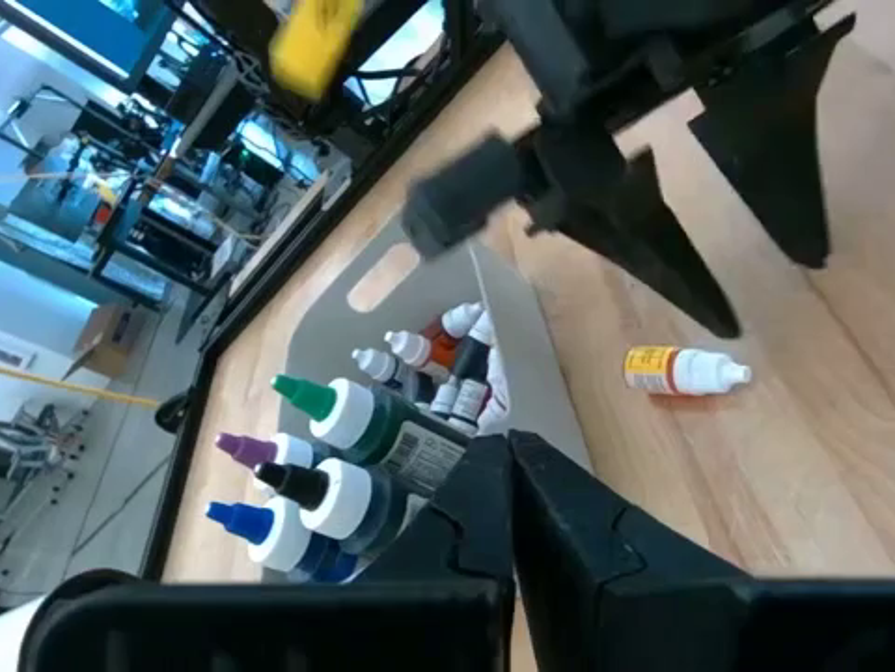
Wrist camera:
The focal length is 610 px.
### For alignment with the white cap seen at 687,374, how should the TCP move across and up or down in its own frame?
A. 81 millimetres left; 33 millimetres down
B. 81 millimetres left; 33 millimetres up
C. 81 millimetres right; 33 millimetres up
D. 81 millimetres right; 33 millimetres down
D. 81 millimetres right; 33 millimetres down

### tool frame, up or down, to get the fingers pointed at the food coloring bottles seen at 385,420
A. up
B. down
B. down

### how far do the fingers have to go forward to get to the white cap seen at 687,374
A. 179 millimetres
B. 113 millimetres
B. 113 millimetres

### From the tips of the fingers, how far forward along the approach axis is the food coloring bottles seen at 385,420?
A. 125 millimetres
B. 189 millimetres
A. 125 millimetres

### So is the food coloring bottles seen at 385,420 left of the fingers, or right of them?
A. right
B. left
B. left

